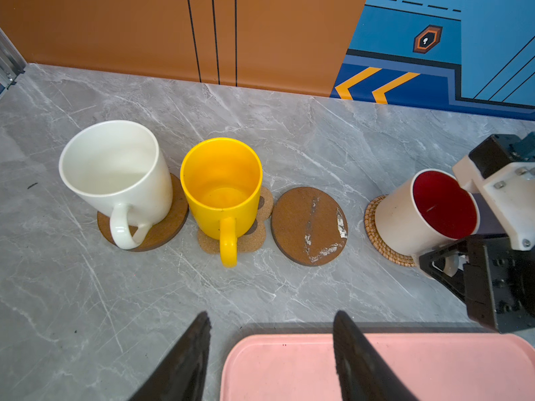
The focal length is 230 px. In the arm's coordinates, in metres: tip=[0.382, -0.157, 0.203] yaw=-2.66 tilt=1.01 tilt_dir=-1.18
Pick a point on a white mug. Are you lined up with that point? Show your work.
White mug: at (442, 212)
Where the gripper would land if lowered straight down: (245, 335)
Gap right in the picture ≈ 0.246 m
Gap up in the picture ≈ 0.128 m
Picture right, in the arm's axes = (cos(yaw), sin(yaw)) = (cos(-2.66), sin(-2.66)) = (-0.886, -0.463)
Picture up, in the arm's axes = (-sin(yaw), cos(yaw)) = (0.463, -0.886)
Move = gap right × picture right + gap up × picture up = 0.246 × (-0.886, -0.463) + 0.128 × (0.463, -0.886) = (-0.159, -0.227) m
Target = tip + move = (0.382, -0.157) + (-0.159, -0.227) = (0.223, -0.384) m
Distance to move = √((-0.159)² + (-0.227)²) = 0.277 m
Lined up (within 0.02 m)? 0.277 ≥ 0.02, so no
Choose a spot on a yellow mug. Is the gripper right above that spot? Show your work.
Yellow mug: at (221, 169)
Where the gripper would land if lowered straight down: (245, 335)
Gap right in the picture ≈ -0.042 m
Gap up in the picture ≈ 0.166 m
Picture right, in the arm's axes = (cos(yaw), sin(yaw)) = (cos(-2.66), sin(-2.66)) = (-0.886, -0.463)
Picture up, in the arm's axes = (-sin(yaw), cos(yaw)) = (0.463, -0.886)
Move = gap right × picture right + gap up × picture up = -0.042 × (-0.886, -0.463) + 0.166 × (0.463, -0.886) = (0.114, -0.128) m
Target = tip + move = (0.382, -0.157) + (0.114, -0.128) = (0.496, -0.285) m
Distance to move = √(0.114² + (-0.128)²) = 0.171 m
Lined up (within 0.02 m)? 0.171 ≥ 0.02, so no
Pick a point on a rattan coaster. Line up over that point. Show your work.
Rattan coaster: at (393, 256)
Where the gripper would land if lowered straight down: (245, 335)
Gap right in the picture ≈ 0.201 m
Gap up in the picture ≈ 0.088 m
Picture right, in the arm's axes = (cos(yaw), sin(yaw)) = (cos(-2.66), sin(-2.66)) = (-0.886, -0.463)
Picture up, in the arm's axes = (-sin(yaw), cos(yaw)) = (0.463, -0.886)
Move = gap right × picture right + gap up × picture up = 0.201 × (-0.886, -0.463) + 0.088 × (0.463, -0.886) = (-0.137, -0.171) m
Target = tip + move = (0.382, -0.157) + (-0.137, -0.171) = (0.245, -0.328) m
Distance to move = √((-0.137)² + (-0.171)²) = 0.219 m
Already lined up (within 0.02 m)? 0.219 ≥ 0.02, so no
